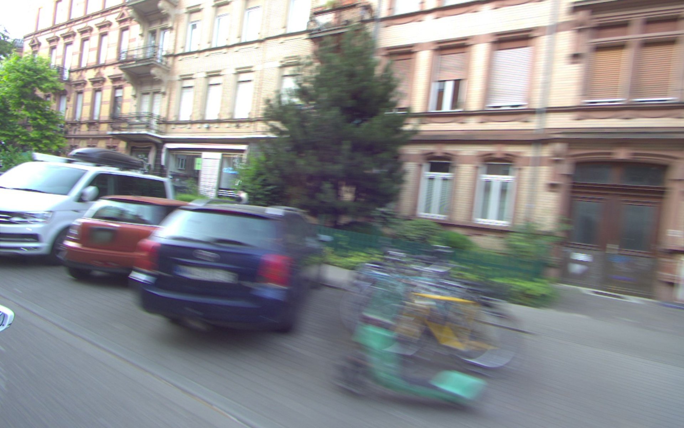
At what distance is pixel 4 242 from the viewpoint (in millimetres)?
5849

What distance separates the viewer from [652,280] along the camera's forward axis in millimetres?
9570

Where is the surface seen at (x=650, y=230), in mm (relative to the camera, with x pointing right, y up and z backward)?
(8447, -172, -9669)

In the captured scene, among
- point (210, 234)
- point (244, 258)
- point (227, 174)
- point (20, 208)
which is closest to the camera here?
point (244, 258)

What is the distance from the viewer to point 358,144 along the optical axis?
10.2m

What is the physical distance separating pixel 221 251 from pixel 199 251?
21cm

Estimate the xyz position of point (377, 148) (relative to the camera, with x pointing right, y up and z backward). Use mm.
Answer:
(949, 2020, -9781)

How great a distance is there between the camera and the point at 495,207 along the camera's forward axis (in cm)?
1160

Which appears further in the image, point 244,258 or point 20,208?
point 20,208

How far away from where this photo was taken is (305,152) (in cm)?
1080

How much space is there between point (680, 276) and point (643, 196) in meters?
2.19

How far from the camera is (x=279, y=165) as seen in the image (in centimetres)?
1091

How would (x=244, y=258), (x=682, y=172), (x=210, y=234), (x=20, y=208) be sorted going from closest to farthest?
(x=244, y=258) → (x=210, y=234) → (x=20, y=208) → (x=682, y=172)

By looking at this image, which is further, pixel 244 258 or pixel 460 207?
pixel 460 207

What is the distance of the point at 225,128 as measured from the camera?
17.4 meters

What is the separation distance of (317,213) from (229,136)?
28.9 feet

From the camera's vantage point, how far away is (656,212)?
9.61 metres

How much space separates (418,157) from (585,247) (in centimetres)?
580

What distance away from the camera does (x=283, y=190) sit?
11318 millimetres

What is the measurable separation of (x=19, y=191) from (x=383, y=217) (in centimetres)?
877

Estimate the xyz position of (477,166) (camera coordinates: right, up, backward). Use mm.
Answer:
(4445, 1824, -11622)

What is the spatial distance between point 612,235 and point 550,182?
7.22 ft

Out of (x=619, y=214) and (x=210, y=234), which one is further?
(x=619, y=214)
